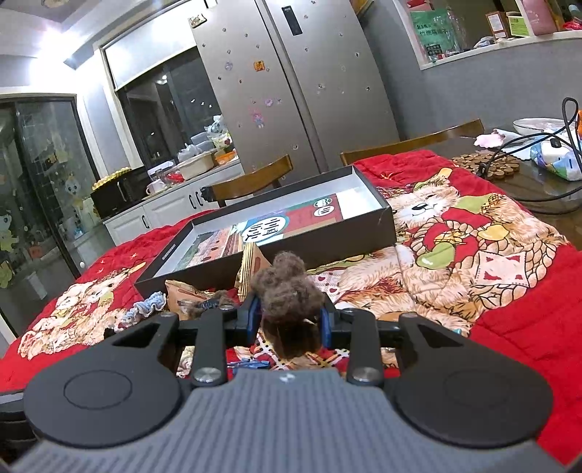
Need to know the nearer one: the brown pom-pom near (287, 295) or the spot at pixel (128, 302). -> The brown pom-pom near (287, 295).
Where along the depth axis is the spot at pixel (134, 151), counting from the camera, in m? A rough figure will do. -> 2.2 metres.
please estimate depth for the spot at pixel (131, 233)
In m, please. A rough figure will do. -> 2.0 metres.
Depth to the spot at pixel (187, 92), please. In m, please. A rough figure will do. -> 2.1 metres.
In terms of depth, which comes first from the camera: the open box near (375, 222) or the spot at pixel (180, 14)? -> The open box near (375, 222).
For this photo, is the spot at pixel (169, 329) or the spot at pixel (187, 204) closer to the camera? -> The spot at pixel (169, 329).
